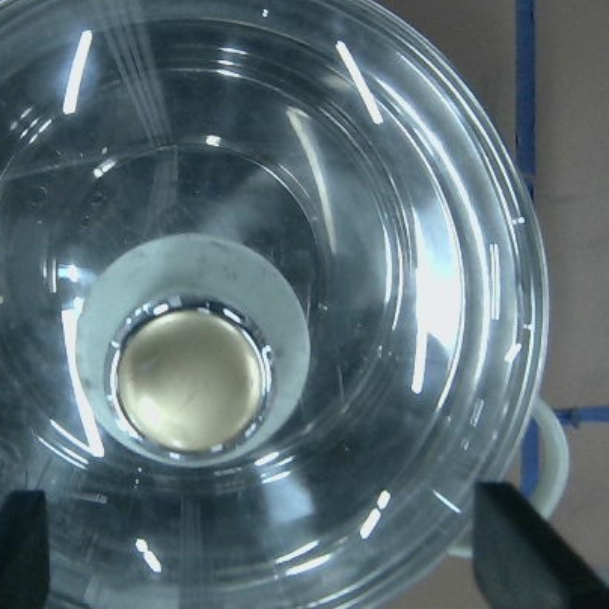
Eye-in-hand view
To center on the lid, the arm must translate left.
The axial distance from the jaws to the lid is 43 millimetres.
